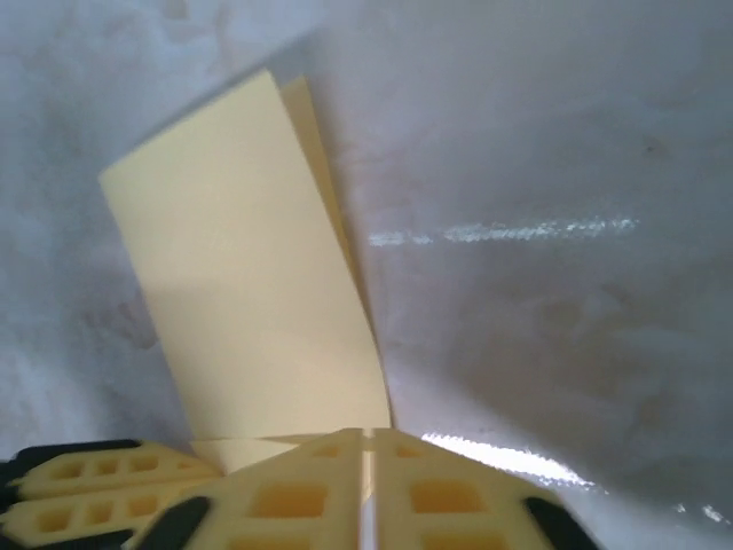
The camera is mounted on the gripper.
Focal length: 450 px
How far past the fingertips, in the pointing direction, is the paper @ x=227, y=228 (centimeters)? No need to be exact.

around 6 cm

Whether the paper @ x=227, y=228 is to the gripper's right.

no

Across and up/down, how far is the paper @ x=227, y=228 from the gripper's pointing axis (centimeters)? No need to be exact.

4 cm to the left / 3 cm up

